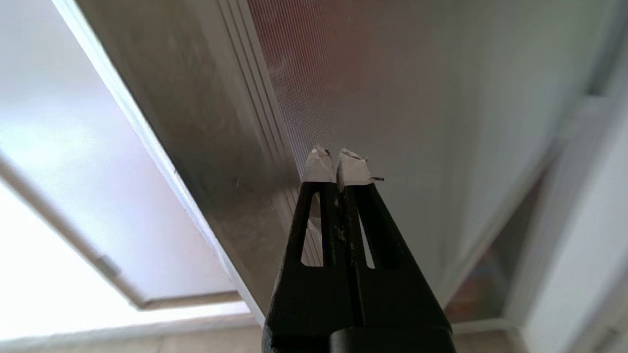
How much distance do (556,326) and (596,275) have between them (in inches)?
10.66

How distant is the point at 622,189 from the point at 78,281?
1541 millimetres

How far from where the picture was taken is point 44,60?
711mm

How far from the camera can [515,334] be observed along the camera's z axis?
43.88 inches

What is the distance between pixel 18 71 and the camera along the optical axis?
728 millimetres

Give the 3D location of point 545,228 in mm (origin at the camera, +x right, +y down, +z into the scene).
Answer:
(500, 113, 748)

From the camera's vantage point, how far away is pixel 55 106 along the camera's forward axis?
0.78 metres

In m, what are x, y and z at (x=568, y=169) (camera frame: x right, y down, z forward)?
(0.464, -0.013, 0.631)

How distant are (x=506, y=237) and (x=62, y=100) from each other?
1.06m

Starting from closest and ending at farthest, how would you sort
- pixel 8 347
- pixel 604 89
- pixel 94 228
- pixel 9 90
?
pixel 604 89 < pixel 9 90 < pixel 94 228 < pixel 8 347

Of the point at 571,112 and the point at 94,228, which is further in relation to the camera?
the point at 94,228

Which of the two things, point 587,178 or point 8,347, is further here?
point 8,347

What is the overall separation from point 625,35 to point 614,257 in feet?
1.31

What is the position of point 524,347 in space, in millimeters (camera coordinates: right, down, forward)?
(665, 544, 1097)

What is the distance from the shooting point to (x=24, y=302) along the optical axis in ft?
4.30

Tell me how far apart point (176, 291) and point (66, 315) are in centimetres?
50.5

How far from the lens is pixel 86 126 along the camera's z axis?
32.25 inches

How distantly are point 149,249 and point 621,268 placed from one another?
121.7 cm

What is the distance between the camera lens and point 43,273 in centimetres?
117.6

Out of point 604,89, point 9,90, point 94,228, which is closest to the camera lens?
point 604,89

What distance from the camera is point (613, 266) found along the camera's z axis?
0.64 m

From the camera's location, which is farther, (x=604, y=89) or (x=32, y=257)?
(x=32, y=257)

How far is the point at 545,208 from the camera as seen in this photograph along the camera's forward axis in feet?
2.31
